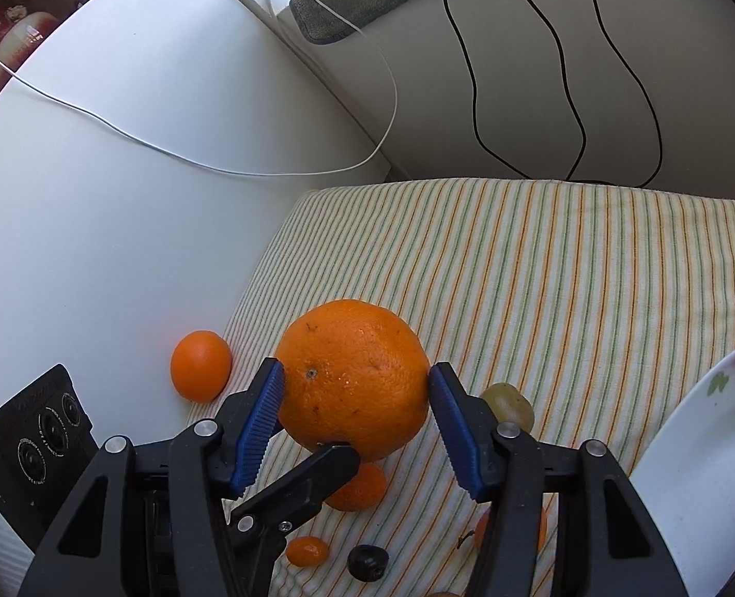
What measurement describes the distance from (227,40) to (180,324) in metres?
0.342

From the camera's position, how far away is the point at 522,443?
0.231ft

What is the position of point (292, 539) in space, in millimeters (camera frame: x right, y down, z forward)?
(-47, 161, 162)

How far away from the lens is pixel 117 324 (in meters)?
0.245

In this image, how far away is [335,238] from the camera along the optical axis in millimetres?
290

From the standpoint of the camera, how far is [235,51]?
270 mm

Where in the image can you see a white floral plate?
(703,477)

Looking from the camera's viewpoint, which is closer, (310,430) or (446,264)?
(310,430)

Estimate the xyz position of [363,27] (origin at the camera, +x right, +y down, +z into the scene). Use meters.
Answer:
(-0.001, -0.293, 0.252)

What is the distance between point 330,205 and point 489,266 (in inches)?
7.43

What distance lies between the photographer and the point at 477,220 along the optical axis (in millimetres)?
206

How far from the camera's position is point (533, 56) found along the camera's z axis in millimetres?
199

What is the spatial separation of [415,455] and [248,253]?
286 mm

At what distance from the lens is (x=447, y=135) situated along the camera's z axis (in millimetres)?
354

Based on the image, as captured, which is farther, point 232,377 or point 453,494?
point 232,377

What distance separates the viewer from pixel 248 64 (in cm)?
28.9

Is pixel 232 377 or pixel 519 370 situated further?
pixel 232 377

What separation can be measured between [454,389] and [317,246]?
0.752ft
